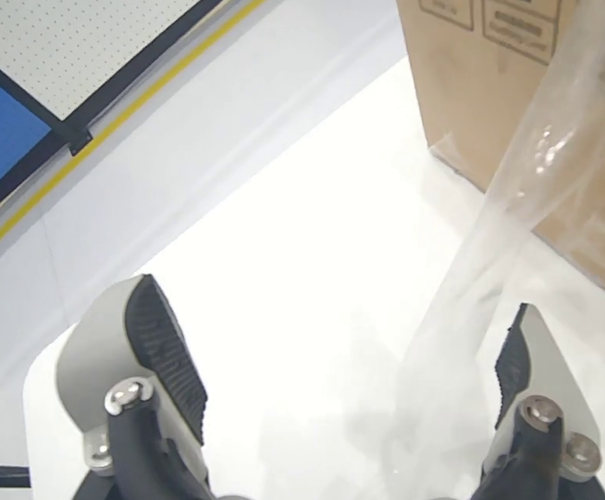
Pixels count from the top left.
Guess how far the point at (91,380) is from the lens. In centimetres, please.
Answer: approximately 8.2 centimetres
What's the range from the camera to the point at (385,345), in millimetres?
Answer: approximately 206 millimetres
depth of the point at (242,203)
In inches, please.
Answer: approximately 12.4 inches
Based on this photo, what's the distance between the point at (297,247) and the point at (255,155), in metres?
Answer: approximately 1.159 metres
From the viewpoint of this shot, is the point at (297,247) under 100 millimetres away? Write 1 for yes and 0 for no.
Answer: 0
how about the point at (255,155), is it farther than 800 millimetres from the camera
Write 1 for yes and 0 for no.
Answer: 1
